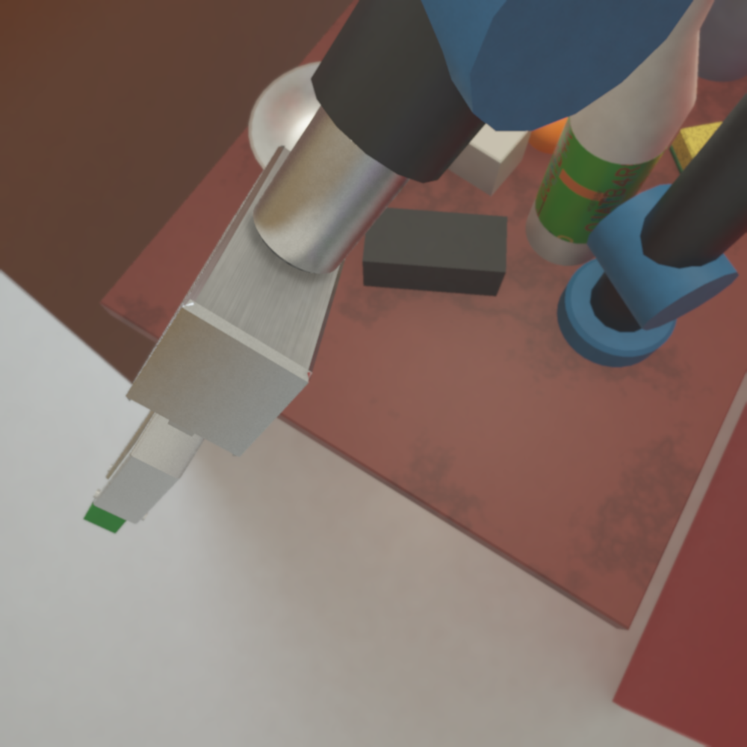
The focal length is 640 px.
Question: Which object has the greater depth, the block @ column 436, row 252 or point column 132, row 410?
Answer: point column 132, row 410

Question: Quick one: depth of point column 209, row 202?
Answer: 62.6 cm

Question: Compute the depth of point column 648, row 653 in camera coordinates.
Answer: 114.0 cm

